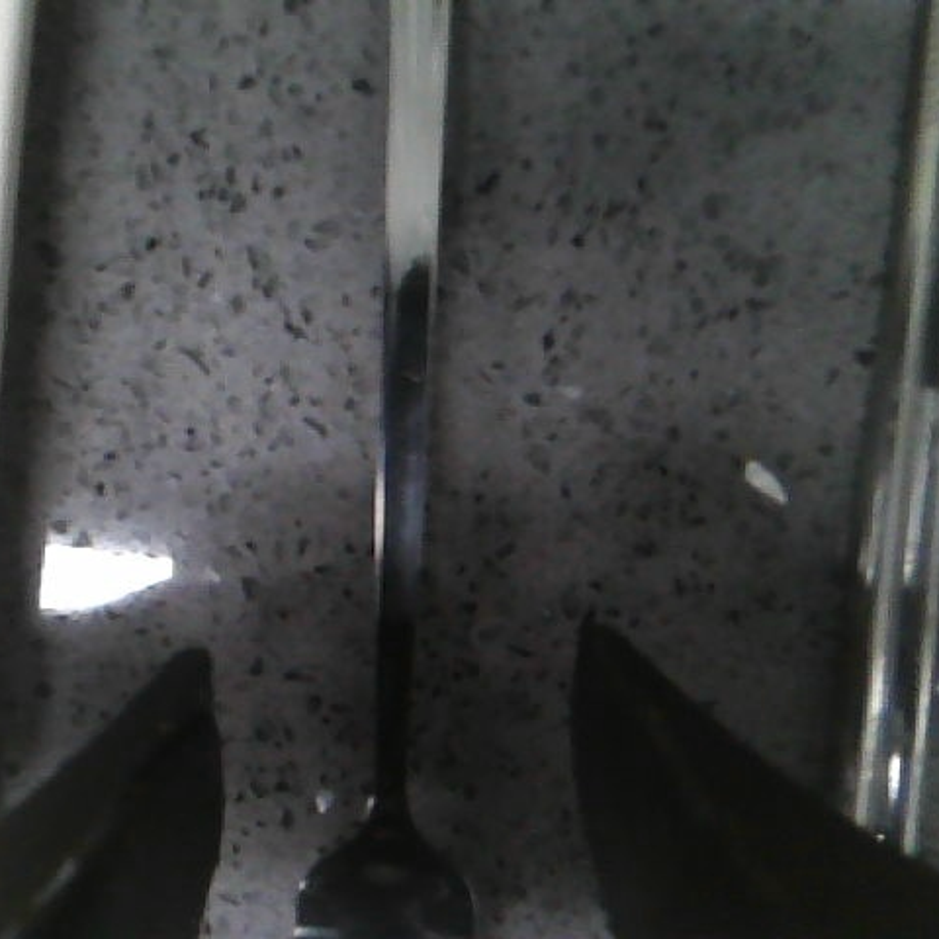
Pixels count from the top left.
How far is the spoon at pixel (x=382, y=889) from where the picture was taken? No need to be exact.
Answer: 0.13 m
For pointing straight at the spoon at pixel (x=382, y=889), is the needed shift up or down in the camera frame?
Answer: Down
